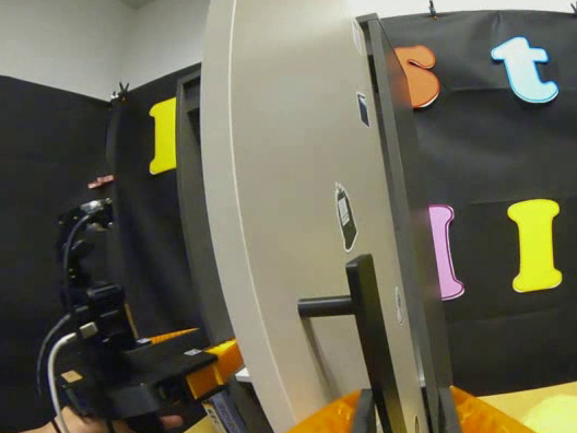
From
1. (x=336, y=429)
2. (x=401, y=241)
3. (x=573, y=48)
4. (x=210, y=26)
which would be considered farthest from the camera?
(x=573, y=48)

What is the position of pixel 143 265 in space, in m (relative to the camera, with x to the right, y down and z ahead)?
(-0.524, 0.179, 1.157)

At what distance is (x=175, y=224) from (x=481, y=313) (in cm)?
98.4

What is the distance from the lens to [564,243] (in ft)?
2.23

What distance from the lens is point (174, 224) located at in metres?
1.14

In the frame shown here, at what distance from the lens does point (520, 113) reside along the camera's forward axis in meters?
0.72

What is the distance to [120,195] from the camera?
1.18 metres

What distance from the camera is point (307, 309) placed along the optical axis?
0.14 meters

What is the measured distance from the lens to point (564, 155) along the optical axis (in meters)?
0.68

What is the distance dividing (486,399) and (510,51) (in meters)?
1.06

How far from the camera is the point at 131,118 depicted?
3.911 feet

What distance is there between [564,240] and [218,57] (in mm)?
919

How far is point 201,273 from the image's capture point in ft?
1.65

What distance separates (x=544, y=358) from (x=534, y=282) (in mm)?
261

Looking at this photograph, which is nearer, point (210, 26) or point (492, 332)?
point (210, 26)

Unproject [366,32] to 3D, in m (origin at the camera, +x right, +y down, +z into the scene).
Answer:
(0.085, -0.286, 0.410)

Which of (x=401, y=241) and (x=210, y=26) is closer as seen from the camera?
(x=210, y=26)

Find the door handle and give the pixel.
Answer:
(377, 354)
